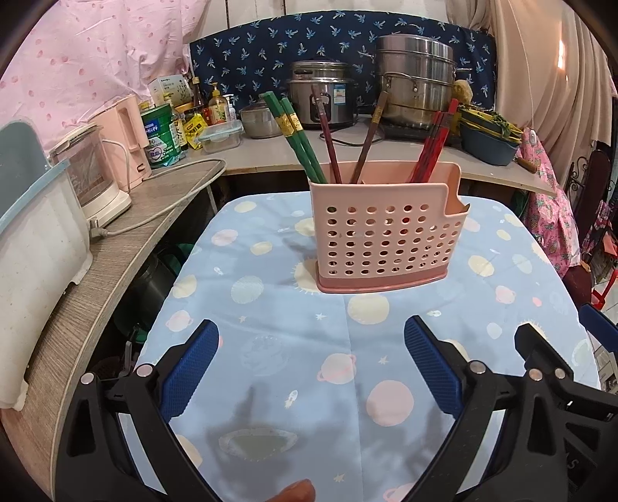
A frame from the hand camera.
The image puts the planet-print tablecloth at <347, 347> at a depth of 0.239 meters.
Between the point at <511, 201> and the pink chopstick caddy at <386, 235>, the lens is nearest to the pink chopstick caddy at <386, 235>.
Of the point at <164, 133> and the point at <365, 223>, the one nearer the lens is the point at <365, 223>.
In this image, the depth of the point at <347, 435> is roughly 0.167 meters.
